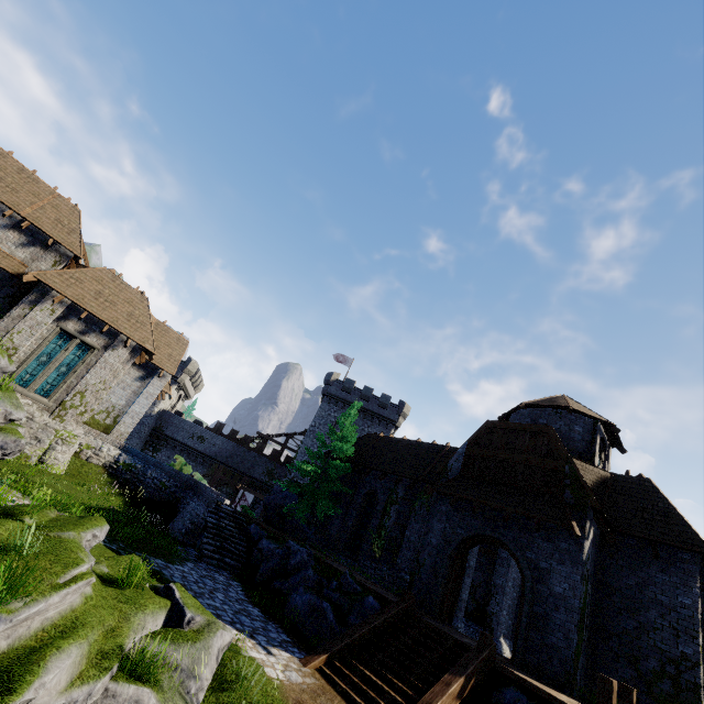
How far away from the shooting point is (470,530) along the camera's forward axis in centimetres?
1523

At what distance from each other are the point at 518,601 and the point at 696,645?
1159 cm

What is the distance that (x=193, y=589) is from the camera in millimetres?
11367

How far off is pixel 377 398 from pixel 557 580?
33.5 m

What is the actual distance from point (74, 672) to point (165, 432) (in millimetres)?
42105

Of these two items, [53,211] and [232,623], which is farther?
[53,211]

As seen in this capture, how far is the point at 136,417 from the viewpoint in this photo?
78.7 ft

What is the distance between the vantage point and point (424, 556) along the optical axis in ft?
52.4

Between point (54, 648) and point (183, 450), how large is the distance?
41438 millimetres

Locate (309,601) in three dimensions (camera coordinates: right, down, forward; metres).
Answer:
(-1.50, 8.84, 12.48)

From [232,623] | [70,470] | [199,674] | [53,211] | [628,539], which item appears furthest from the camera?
[53,211]

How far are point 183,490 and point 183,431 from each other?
1014 inches

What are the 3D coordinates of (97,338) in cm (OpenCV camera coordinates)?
(-1473, -80, 2036)

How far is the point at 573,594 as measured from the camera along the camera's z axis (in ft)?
39.8

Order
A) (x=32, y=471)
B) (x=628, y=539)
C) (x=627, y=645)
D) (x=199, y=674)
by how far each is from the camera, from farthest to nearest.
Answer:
(x=32, y=471)
(x=628, y=539)
(x=627, y=645)
(x=199, y=674)

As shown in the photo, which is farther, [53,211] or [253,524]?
[53,211]

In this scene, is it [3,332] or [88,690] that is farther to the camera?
[3,332]

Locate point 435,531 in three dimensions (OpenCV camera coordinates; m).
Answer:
(3.85, 8.33, 16.31)

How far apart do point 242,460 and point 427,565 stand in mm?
32598

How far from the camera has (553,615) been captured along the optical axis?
1212cm

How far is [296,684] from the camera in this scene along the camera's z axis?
8.59m

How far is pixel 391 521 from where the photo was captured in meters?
21.2

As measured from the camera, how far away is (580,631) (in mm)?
11836
